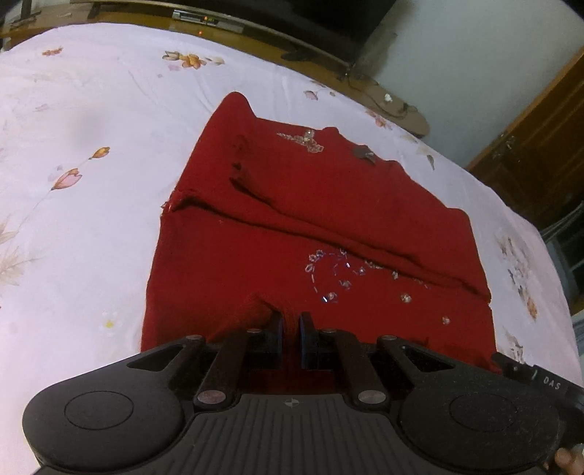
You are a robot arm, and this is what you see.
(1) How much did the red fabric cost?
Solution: I can't tell what the red fabric cost from a photo.
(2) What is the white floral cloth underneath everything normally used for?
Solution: A cloth like that is normally used to cover and protect a surface such as a bed or table.
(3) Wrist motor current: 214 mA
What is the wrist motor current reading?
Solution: The wrist motor current is 214 mA.
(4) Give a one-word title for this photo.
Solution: Folding
(5) The point at 255,33 further away than the sheet at 91,182? Yes or no?
Solution: yes
(6) Report the depth value at point 365,84.
Solution: 93.8 centimetres
